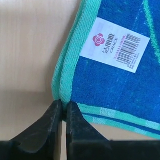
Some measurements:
* **depth of the white label at pixel (114,45):** 155mm
* **distance from camera to pixel (137,71):** 168mm
* **camera depth of pixel (114,83):** 165mm
* **pixel (80,93)–pixel (114,83) distance:** 30mm
